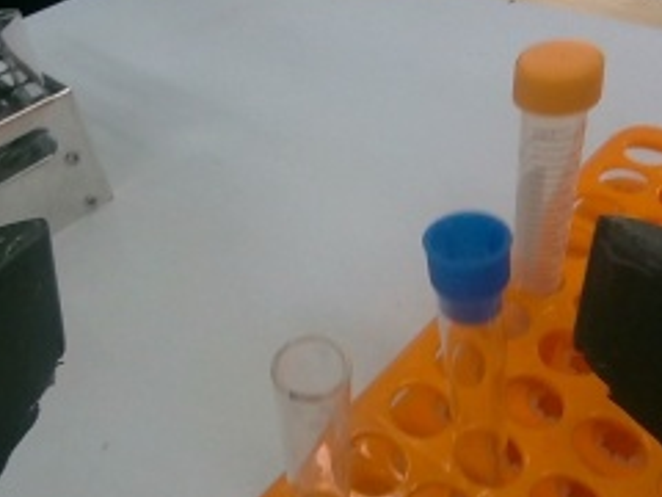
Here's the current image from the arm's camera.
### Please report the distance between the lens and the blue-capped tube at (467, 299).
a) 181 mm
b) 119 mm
b)

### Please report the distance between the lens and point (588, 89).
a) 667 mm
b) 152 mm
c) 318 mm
b)

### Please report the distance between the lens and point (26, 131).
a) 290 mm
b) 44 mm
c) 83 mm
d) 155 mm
a)

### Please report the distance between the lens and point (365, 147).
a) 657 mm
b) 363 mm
b)

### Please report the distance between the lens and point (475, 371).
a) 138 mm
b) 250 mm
a)

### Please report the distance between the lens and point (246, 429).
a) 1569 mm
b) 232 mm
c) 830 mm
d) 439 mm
b)

